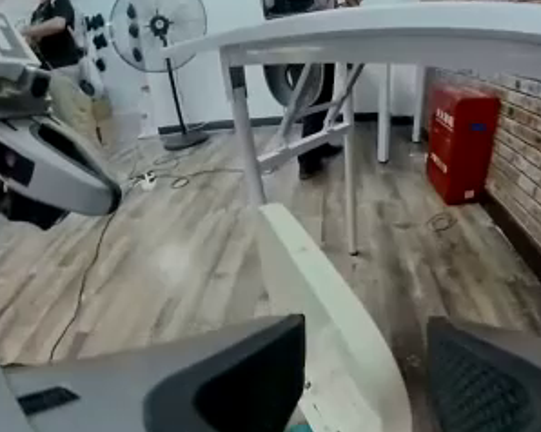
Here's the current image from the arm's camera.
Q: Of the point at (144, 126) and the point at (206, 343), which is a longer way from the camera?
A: The point at (144, 126).
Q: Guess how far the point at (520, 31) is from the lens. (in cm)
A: ~8.0 centimeters.
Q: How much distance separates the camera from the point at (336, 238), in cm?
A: ~110.8 centimeters.
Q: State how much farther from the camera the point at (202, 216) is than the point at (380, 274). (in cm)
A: ~56.1 centimeters.
